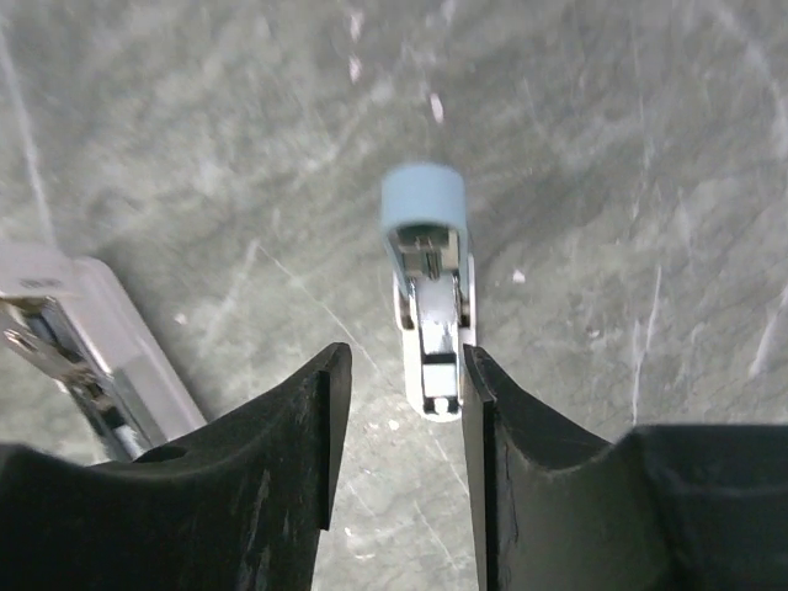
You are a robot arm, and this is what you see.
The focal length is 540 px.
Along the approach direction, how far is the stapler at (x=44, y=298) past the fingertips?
32 millimeters
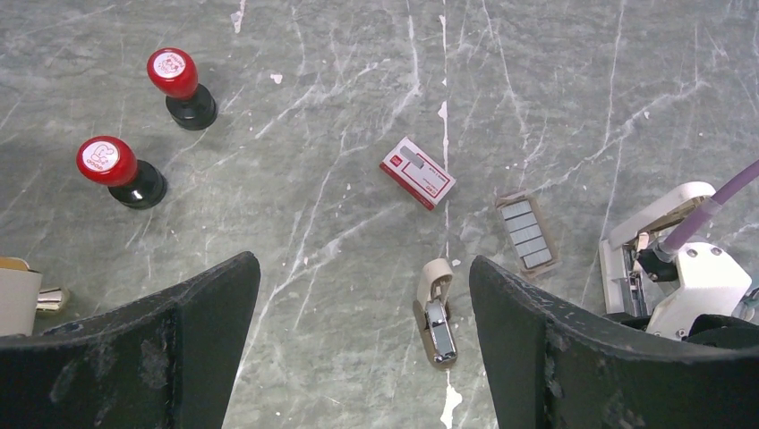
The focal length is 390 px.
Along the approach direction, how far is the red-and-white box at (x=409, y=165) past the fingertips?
199 millimeters
